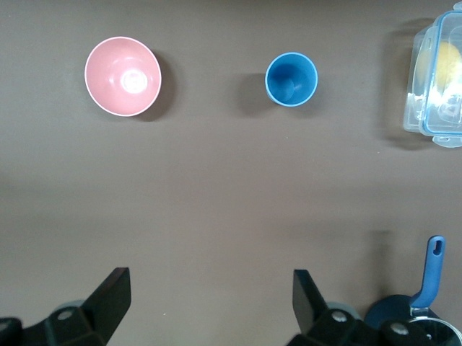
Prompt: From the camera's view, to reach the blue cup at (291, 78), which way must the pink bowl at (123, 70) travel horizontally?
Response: right

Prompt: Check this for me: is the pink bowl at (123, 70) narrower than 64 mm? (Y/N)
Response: N

